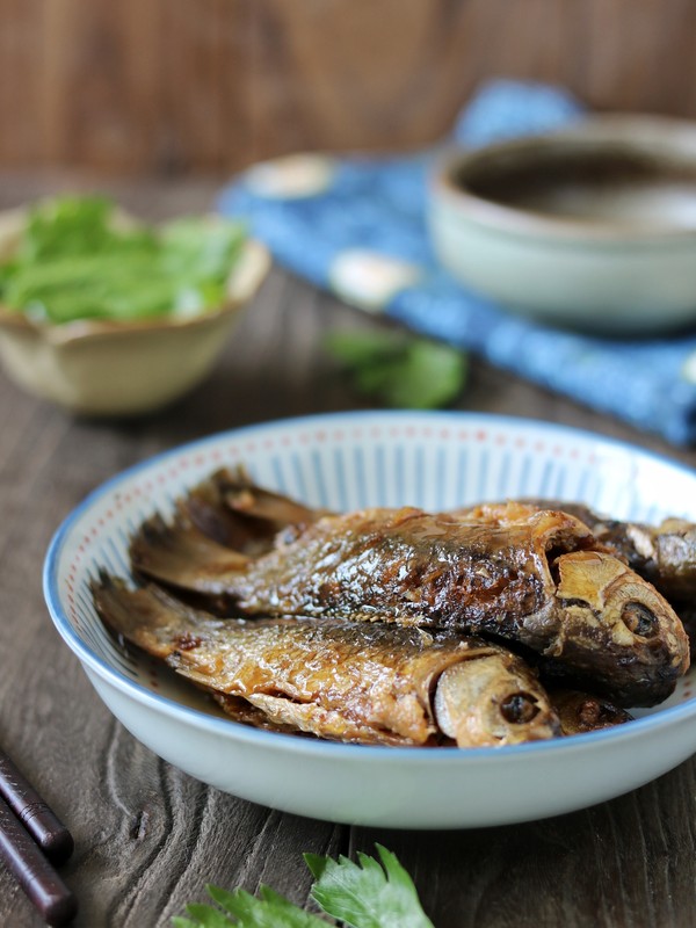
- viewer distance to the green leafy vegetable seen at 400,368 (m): 0.70
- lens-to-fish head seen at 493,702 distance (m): 0.39
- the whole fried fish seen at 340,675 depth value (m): 0.41
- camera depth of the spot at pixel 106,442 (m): 0.66
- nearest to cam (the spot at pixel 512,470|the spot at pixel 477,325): spot at pixel 512,470
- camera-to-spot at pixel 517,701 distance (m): 0.39
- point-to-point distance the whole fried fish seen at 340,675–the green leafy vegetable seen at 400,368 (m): 0.30
